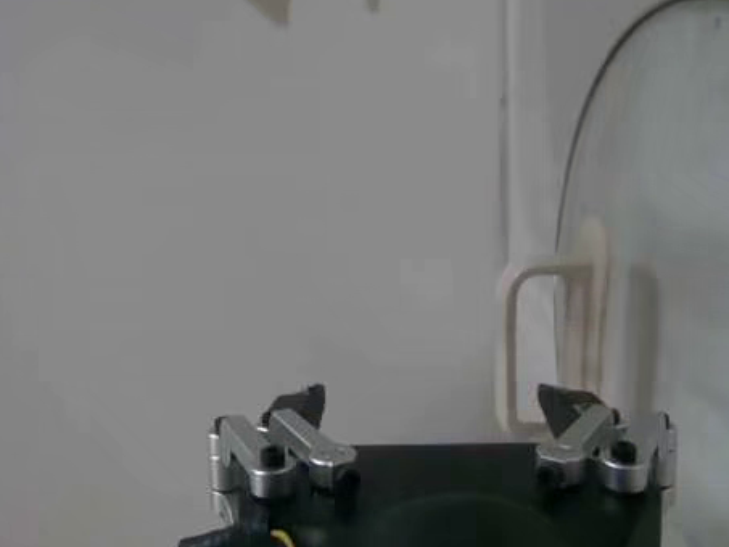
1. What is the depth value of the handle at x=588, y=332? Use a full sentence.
The depth of the handle at x=588, y=332 is 31.9 centimeters.
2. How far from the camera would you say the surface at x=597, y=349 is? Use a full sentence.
The range from the camera to the surface at x=597, y=349 is 30.6 centimeters.
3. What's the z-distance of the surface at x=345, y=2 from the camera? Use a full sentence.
The distance between the lens and the surface at x=345, y=2 is 57.0 centimeters.
